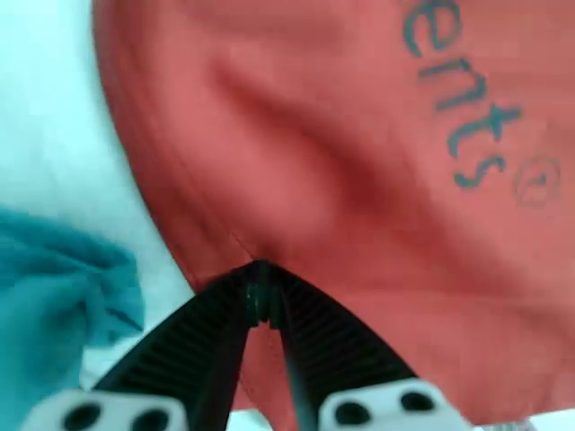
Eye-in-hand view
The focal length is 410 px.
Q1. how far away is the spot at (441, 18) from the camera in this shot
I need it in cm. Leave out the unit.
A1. 10.7

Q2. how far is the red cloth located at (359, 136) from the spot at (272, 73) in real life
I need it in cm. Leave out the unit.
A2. 3.0

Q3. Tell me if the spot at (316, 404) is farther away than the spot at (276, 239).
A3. no

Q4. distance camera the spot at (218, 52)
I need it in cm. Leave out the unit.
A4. 10.2

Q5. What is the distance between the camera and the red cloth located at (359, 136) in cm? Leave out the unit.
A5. 11.5

